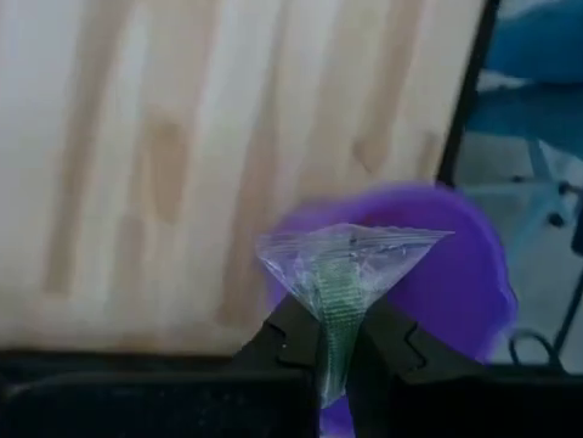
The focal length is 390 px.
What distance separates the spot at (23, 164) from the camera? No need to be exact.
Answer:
Roughly 267 millimetres.
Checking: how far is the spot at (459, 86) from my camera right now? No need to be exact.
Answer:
Roughly 373 millimetres.
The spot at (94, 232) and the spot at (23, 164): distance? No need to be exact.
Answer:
Roughly 64 millimetres.
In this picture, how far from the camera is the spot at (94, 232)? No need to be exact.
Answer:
Roughly 292 millimetres.
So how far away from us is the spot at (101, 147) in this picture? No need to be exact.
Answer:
Roughly 281 millimetres.
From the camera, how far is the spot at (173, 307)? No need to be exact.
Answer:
Roughly 325 millimetres.
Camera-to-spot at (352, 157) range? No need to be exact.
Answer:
Roughly 351 millimetres.
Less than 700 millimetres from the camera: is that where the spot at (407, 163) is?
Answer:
Yes.
